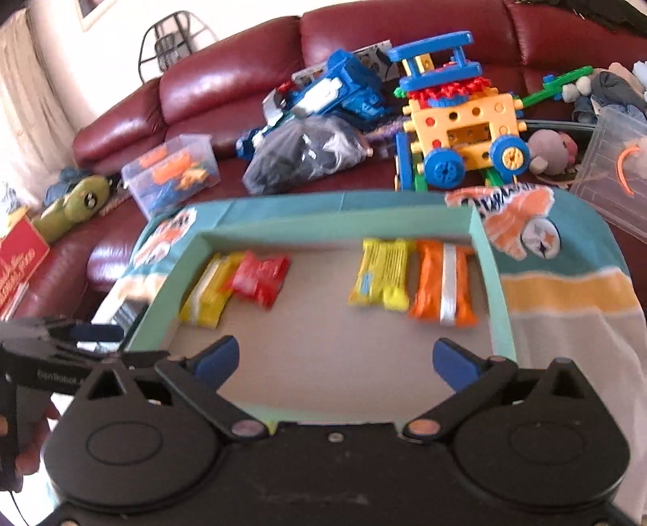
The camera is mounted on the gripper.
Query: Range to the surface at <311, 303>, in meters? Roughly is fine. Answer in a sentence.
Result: Measured from the camera, the surface at <311, 303> is 0.34 m away.
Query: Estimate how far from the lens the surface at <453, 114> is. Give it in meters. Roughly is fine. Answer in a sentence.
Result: The distance from the camera to the surface at <453, 114> is 0.41 m.
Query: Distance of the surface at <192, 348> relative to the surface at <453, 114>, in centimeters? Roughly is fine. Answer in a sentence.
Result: The segment joining the surface at <453, 114> and the surface at <192, 348> has a length of 51 cm.
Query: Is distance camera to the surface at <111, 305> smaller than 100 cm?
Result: Yes.
